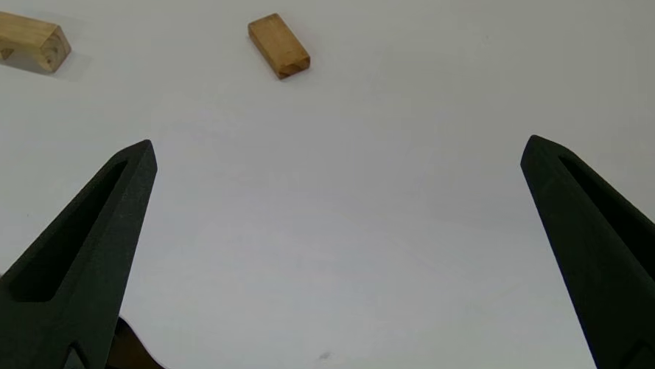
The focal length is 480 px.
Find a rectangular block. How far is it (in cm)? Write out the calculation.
Position in the image: (284, 53)
Edge pixels: (264, 56), (294, 34)
Apparent size = √((294 − 264)² + (56 − 34)²) = 37 px
Actual size ≈ 3.0 cm
Depth = focal length × actual size / apparent size = 480 × 3.0 / 37 = 38.9 cm
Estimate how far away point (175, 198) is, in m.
0.317
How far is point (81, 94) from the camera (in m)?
0.366
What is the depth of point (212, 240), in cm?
30.1
